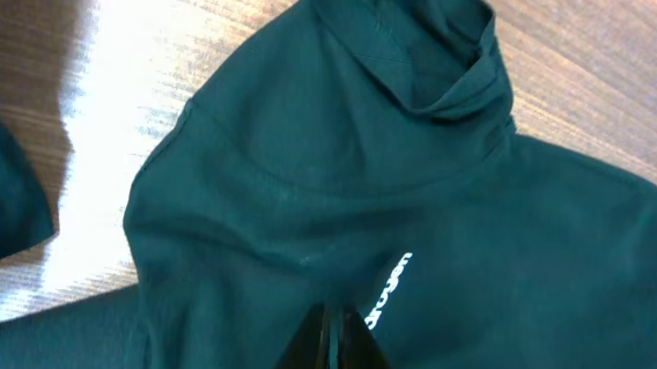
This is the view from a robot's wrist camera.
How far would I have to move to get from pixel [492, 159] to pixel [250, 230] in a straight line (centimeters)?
14.0 centimeters
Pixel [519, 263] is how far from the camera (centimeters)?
22.6 centimeters
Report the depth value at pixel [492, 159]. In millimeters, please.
213 millimeters
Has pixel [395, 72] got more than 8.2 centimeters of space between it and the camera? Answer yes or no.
yes
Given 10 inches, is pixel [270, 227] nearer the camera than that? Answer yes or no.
yes
